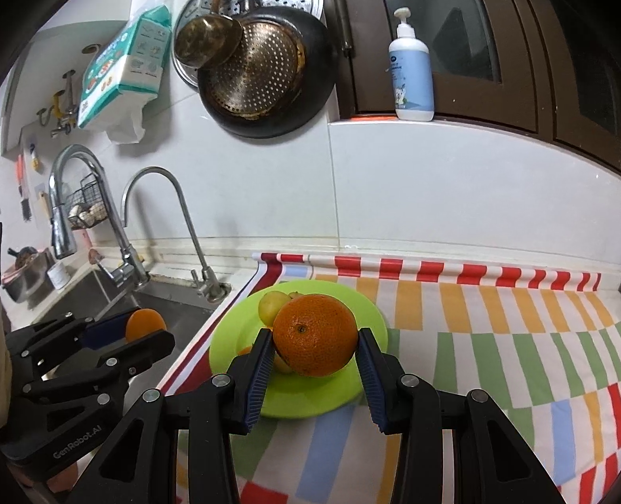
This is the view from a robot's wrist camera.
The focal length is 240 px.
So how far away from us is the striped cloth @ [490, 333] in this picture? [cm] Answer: 24.8 centimetres
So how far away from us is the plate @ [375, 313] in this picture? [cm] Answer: 29.7 centimetres
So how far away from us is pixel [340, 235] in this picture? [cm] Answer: 40.4 centimetres
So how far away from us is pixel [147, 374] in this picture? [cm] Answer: 27.4 centimetres
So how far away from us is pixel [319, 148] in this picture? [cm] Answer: 34.1 centimetres
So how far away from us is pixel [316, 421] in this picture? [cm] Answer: 19.7 centimetres
